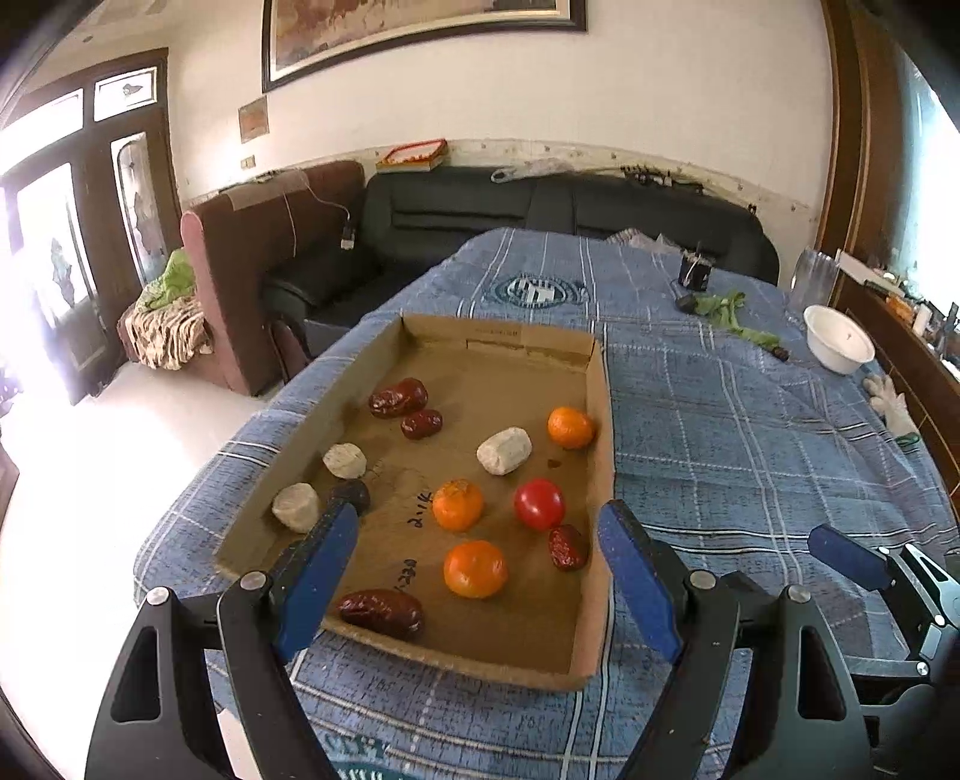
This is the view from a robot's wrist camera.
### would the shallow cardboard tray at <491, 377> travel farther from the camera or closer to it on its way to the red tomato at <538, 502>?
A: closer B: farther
A

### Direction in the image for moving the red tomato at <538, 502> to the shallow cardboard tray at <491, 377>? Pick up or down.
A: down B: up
B

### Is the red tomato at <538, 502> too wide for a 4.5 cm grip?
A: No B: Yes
A

